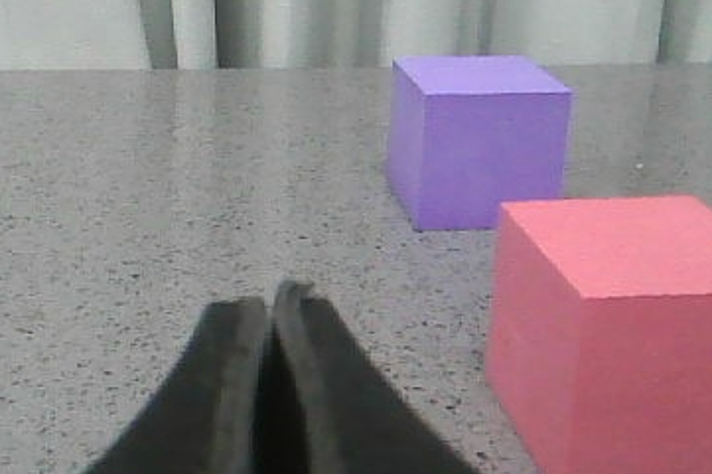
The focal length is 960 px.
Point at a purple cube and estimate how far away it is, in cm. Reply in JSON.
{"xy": [476, 143], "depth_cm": 39.2}
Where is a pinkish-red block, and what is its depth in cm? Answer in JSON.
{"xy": [647, 344], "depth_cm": 23.3}
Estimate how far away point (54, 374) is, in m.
0.301
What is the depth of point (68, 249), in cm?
38.5
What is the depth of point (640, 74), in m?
0.647
